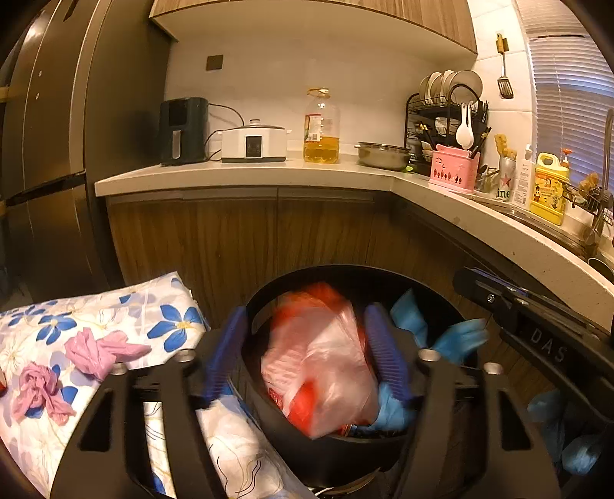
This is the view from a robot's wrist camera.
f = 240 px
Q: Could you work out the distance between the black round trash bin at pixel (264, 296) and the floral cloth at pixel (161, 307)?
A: 20.3 cm
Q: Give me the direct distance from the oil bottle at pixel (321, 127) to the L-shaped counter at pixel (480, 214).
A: 76.9 cm
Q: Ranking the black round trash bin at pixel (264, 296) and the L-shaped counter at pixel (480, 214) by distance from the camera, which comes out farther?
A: the L-shaped counter
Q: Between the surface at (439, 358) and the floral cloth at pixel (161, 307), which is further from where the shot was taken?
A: the floral cloth at pixel (161, 307)
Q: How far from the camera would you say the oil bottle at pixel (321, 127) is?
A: 89.3 cm
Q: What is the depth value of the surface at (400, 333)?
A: 9.0 cm
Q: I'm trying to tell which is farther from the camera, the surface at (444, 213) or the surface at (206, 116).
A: the surface at (206, 116)
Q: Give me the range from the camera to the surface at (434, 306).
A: 24.6 cm
